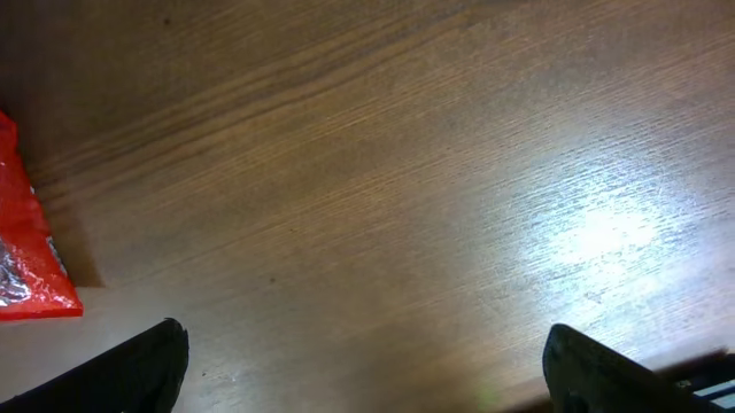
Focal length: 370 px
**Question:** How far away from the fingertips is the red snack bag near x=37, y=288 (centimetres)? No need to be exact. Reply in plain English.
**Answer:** Right now, the red snack bag near x=37, y=288 is 29 cm from the gripper tips.

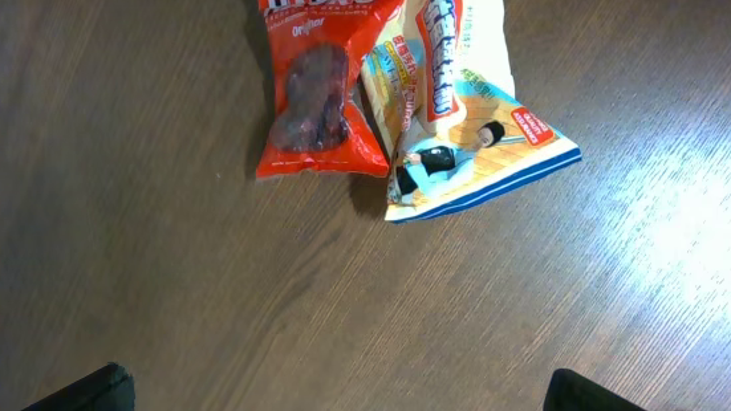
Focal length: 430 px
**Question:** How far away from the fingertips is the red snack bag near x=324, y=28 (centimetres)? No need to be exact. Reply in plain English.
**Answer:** Right now, the red snack bag near x=324, y=28 is 26 cm from the gripper tips.

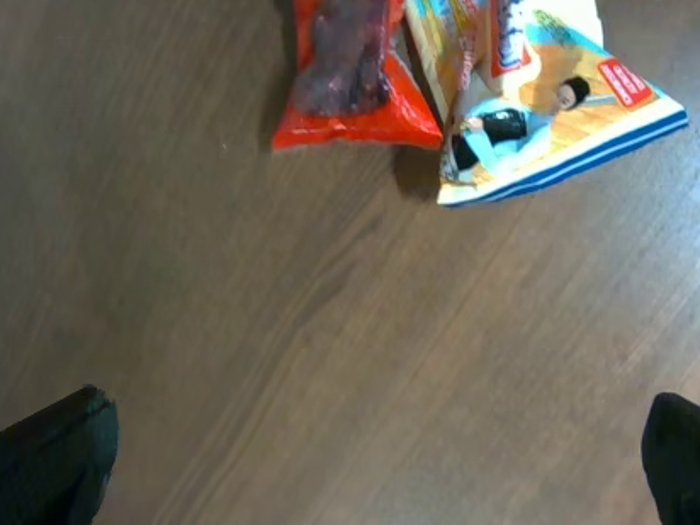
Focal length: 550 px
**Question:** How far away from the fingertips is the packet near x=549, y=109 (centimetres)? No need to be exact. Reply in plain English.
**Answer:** Right now, the packet near x=549, y=109 is 23 cm from the gripper tips.

